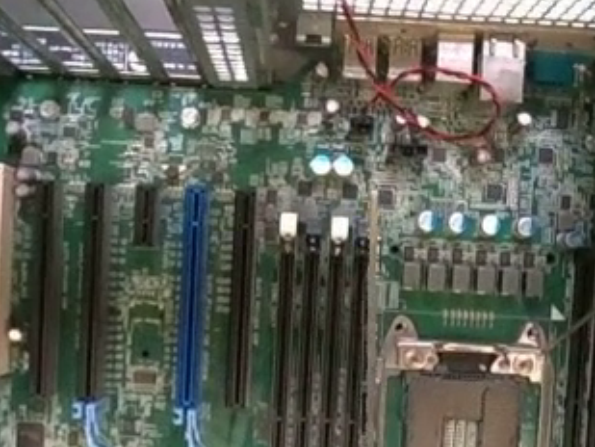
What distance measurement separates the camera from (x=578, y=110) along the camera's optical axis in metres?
0.329

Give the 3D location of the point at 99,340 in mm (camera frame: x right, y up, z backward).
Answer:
(-84, -49, -317)

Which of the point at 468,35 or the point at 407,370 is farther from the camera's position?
the point at 407,370

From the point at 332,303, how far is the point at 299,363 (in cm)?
2.9

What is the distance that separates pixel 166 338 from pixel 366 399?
0.294 feet

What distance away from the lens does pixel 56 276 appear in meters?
0.322

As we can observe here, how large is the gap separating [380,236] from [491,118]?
6.7cm

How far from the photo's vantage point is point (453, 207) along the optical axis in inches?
12.78

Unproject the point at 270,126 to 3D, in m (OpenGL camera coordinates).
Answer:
(-0.011, 0.040, -0.328)

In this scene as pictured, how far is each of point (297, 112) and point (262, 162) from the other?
0.026 meters

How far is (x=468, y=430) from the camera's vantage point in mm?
319

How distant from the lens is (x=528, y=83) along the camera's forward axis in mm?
327

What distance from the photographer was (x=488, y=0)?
267 millimetres

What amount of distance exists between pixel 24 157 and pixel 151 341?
95mm

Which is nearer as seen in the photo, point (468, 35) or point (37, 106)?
point (468, 35)

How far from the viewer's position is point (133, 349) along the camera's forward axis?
1.055ft

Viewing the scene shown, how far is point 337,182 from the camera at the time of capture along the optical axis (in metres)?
0.326

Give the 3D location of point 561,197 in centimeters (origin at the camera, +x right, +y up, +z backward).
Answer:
(11.3, 1.1, -32.6)

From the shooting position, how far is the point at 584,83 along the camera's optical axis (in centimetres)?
32.6

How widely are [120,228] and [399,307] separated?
12.4 centimetres
